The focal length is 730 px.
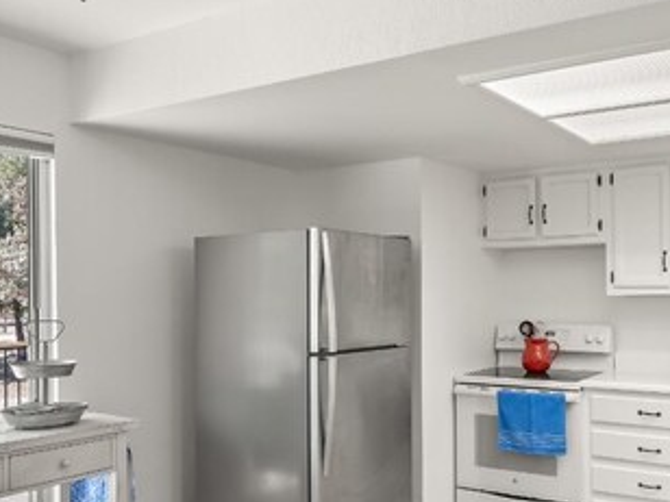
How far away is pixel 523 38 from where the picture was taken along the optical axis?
2129 mm

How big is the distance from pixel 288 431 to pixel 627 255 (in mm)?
2124

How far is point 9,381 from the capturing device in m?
3.38

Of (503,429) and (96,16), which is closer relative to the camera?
(96,16)

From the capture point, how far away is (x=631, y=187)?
13.0 ft

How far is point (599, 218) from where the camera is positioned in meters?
4.09

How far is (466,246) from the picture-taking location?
439cm

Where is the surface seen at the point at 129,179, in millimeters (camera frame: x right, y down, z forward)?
(-969, -337, 3758)

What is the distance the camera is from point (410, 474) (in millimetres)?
3852

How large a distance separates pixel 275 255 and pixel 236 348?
50 centimetres

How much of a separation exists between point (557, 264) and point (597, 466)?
1.35 metres

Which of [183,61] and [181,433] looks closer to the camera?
[183,61]

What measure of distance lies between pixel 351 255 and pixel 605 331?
178 cm

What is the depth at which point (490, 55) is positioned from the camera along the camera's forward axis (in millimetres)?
2296

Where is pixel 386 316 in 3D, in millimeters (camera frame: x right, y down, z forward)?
(268, 333, 3678)

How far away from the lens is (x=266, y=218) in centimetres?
447

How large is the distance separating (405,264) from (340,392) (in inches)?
32.0

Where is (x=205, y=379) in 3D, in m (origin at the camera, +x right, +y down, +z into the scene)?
(-0.61, 0.63, 3.67)

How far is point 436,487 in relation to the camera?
401 centimetres

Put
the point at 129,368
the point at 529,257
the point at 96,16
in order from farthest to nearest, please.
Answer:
the point at 529,257 > the point at 129,368 > the point at 96,16

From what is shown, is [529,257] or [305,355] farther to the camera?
[529,257]

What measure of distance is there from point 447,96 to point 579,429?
2.00 metres

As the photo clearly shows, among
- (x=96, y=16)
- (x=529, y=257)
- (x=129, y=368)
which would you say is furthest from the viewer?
(x=529, y=257)
